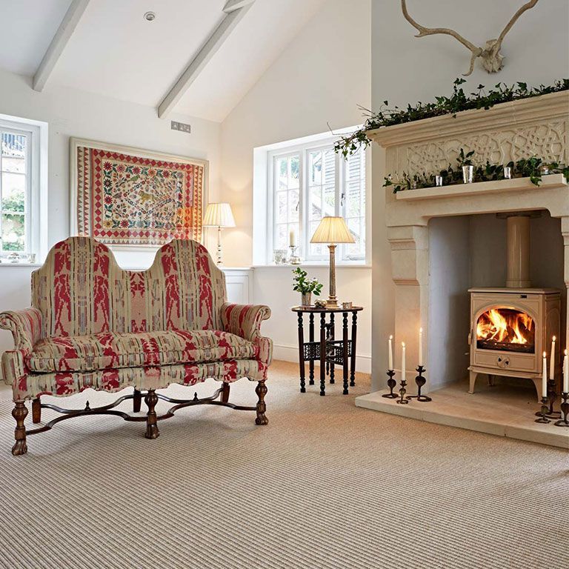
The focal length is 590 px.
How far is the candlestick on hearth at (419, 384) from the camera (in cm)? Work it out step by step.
Opposite edges: (423, 365), (415, 399)
True size ≈ 22.0 cm
Size in pixels = √((423 − 415)² + (399 − 365)²) = 35 px
Distance = focal length × true size ÷ size in pixels = 590 × 22.0 ÷ 35 = 370.9 cm
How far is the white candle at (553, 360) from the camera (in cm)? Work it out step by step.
Opposite edges: (553, 336), (551, 380)
True size ≈ 24.2 cm
Size in pixels = √((553 − 551)² + (380 − 336)²) = 44 px
Distance = focal length × true size ÷ size in pixels = 590 × 24.2 ÷ 44 = 324.5 cm
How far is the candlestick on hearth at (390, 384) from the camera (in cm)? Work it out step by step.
Opposite edges: (394, 370), (389, 398)
True size ≈ 18.4 cm
Size in pixels = √((394 − 389)² + (398 − 370)²) = 28 px
Distance = focal length × true size ÷ size in pixels = 590 × 18.4 ÷ 28 = 387.7 cm
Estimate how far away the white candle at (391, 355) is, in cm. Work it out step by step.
Opposite edges: (390, 335), (390, 370)
True size ≈ 22.1 cm
Size in pixels = 370 − 335 = 35 px
Distance = focal length × true size ÷ size in pixels = 590 × 22.1 ÷ 35 = 372.5 cm
